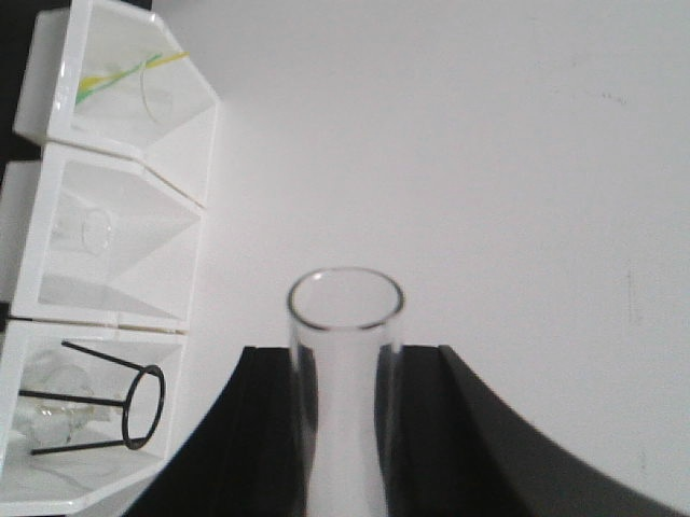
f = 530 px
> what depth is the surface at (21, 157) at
20.3in or so.
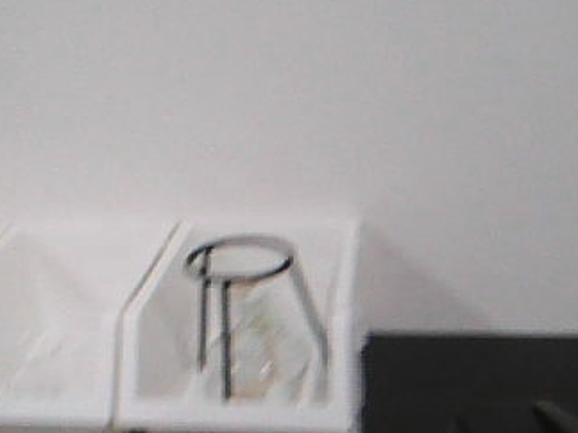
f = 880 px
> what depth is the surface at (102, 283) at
31.7in or so.
